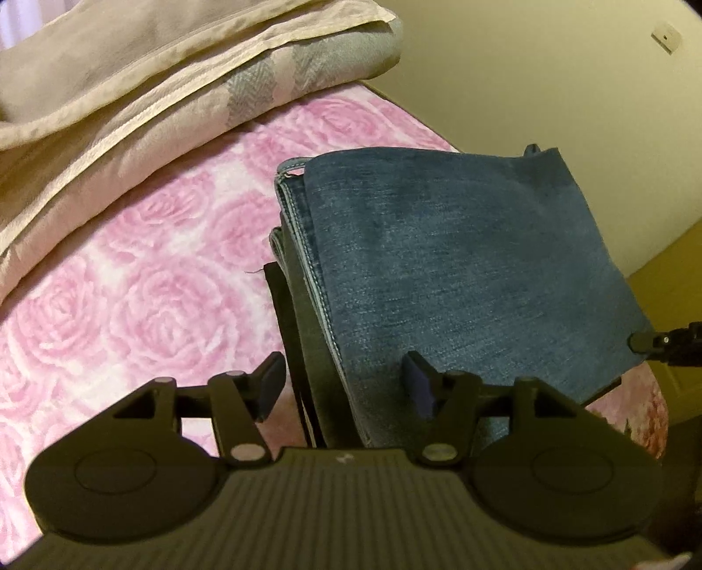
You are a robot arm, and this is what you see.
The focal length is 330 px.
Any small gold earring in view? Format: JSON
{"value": false}
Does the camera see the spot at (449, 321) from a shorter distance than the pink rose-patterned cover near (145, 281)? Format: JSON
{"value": true}
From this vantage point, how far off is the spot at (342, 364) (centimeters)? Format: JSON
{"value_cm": 15.9}
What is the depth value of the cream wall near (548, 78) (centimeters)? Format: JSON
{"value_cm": 78.7}
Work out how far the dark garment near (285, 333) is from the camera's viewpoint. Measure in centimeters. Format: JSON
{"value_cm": 25.5}
